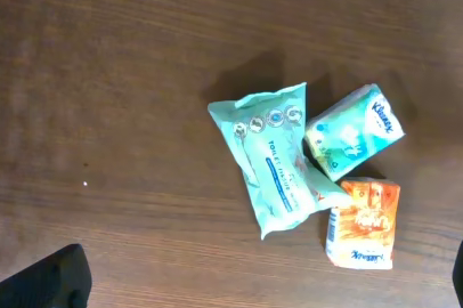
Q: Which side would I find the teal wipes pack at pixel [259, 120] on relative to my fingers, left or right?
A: left
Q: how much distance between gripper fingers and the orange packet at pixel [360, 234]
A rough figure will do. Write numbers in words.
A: twenty-three centimetres
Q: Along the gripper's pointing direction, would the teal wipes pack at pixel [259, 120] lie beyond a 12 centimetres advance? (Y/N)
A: Y
